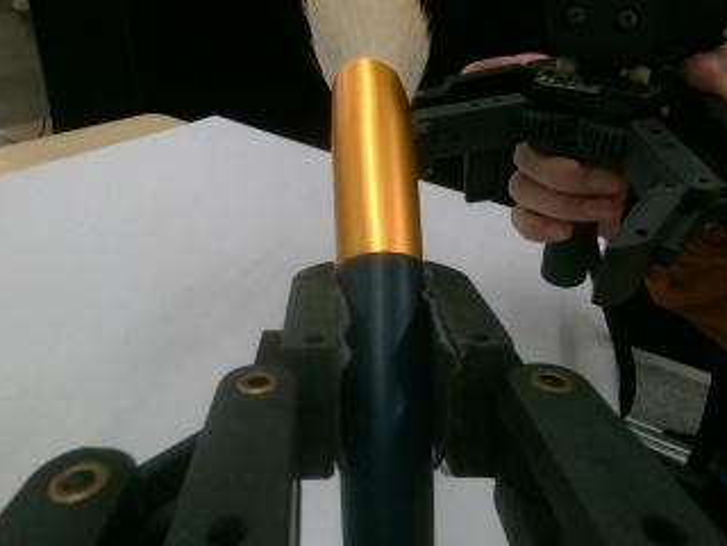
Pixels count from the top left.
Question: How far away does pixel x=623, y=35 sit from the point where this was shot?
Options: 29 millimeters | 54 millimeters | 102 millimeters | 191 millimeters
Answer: 191 millimeters

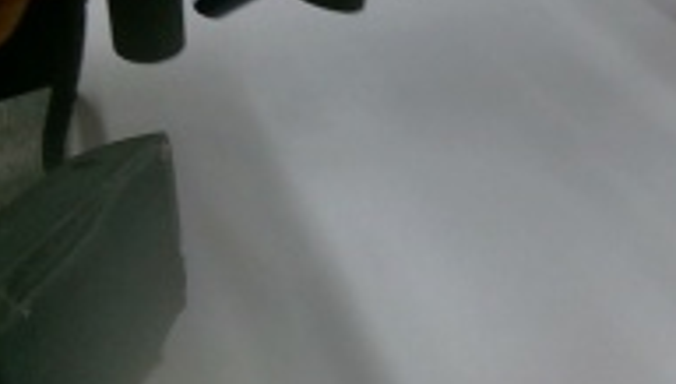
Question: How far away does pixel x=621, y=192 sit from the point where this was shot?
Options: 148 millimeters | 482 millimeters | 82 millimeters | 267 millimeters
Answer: 267 millimeters

